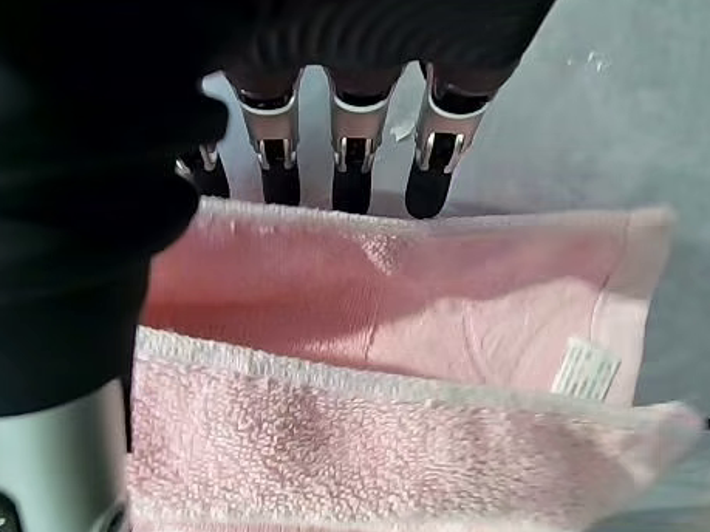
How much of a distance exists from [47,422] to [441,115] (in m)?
0.113

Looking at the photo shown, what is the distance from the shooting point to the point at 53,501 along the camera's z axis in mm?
68

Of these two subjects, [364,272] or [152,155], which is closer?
[152,155]

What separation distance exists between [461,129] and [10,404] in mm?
122

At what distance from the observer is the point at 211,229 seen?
0.512 feet

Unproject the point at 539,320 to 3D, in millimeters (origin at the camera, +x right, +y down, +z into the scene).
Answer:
(73, 23, 200)

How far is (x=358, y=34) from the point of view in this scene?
8.0 centimetres

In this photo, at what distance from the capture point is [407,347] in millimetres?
192

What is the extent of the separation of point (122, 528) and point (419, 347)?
131mm

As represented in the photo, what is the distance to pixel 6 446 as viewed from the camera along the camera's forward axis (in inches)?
2.44

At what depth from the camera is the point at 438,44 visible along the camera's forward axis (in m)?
0.087

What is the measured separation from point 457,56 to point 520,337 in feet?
0.444

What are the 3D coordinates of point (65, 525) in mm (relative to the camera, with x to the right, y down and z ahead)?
(-47, 42, 71)

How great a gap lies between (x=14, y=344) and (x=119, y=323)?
13 mm

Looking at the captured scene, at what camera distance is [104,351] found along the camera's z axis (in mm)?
65

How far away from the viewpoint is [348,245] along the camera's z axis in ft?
0.589

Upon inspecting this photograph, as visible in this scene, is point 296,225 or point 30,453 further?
point 296,225

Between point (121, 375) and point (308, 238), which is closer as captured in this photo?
point (121, 375)

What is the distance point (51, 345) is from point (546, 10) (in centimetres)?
9.1

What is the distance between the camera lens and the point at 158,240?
6.5 cm

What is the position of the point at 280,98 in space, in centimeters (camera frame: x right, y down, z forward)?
(-2.0, -4.3, 13.0)
